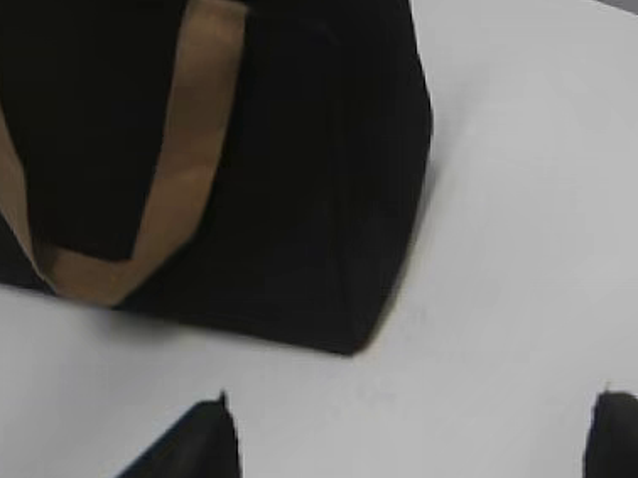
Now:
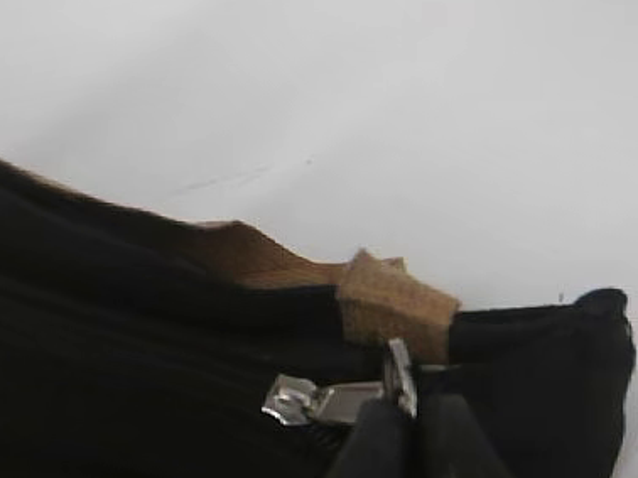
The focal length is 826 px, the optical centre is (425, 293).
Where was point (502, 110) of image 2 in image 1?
hidden
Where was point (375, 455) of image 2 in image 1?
on the gripper
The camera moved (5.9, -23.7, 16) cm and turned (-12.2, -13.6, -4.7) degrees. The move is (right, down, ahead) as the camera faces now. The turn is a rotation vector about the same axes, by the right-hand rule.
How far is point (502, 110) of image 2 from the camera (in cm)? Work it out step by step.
In image 1: hidden, so can't triangulate
Depth by eye ~ 37.0 cm
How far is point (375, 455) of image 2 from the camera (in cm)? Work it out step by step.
In image 1: it moves with the camera, so can't triangulate
Depth by eye ~ 9.8 cm
